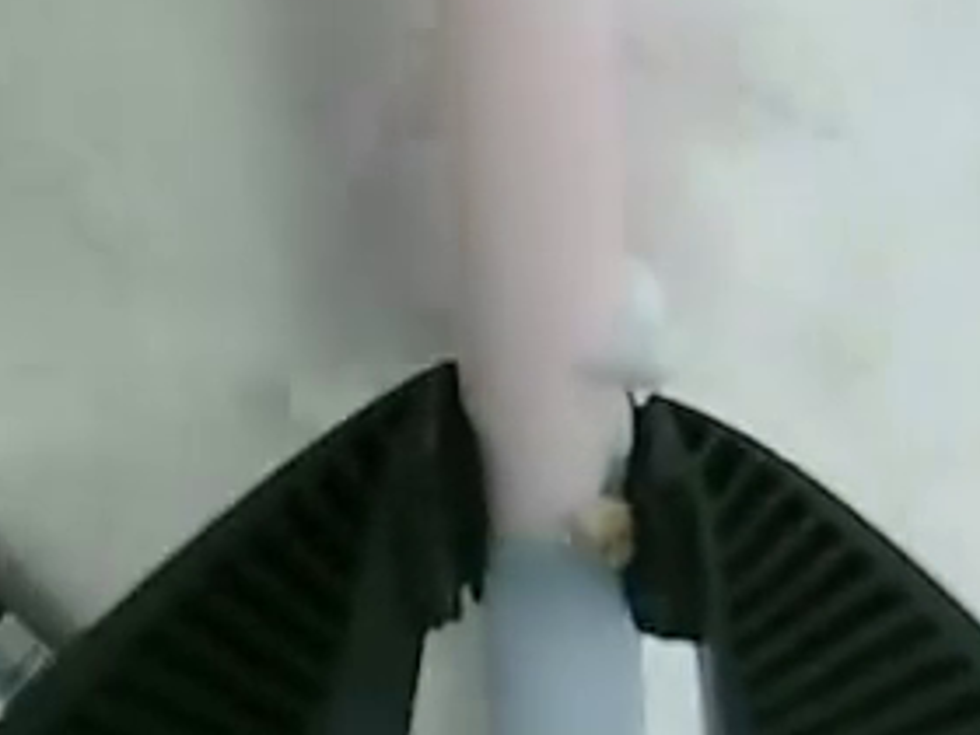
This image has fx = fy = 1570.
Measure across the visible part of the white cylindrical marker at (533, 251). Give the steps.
Physical span ≈ 1.3 cm
Edges: (459, 257), (623, 244)
Apparent span = √((623 − 459)² + (257 − 244)²) = 165 px
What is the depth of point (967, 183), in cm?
13.6
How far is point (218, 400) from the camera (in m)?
0.136
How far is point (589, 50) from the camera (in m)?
0.117
